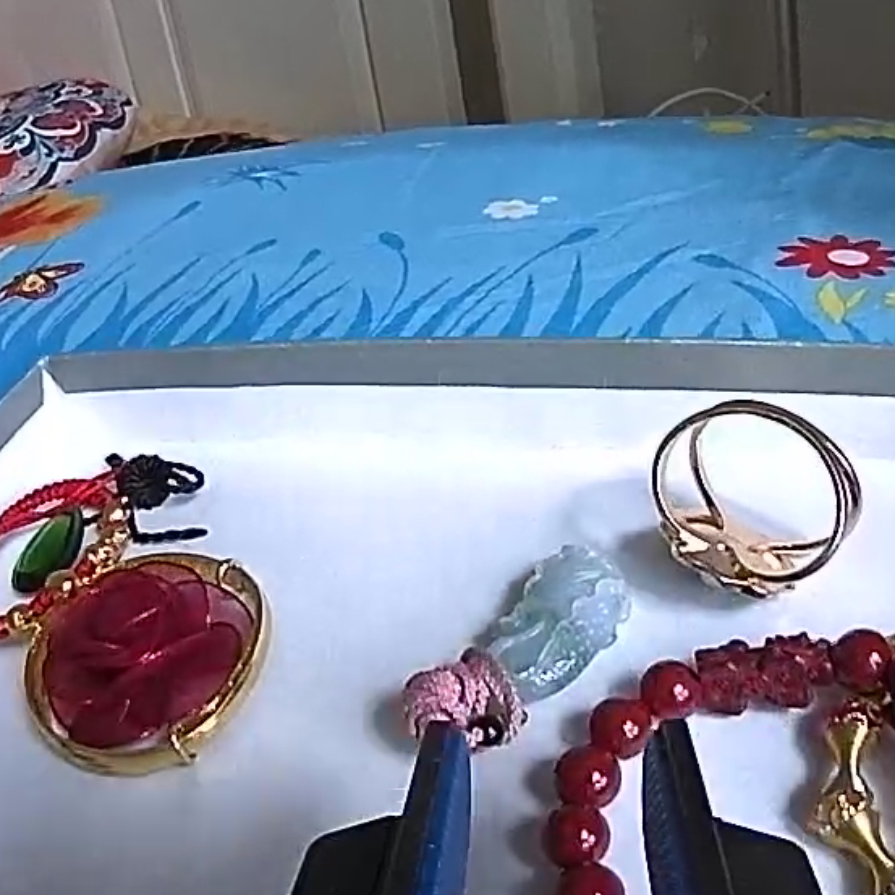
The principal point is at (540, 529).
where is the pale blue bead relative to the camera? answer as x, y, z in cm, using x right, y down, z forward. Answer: [0.5, 1.7, 19.3]
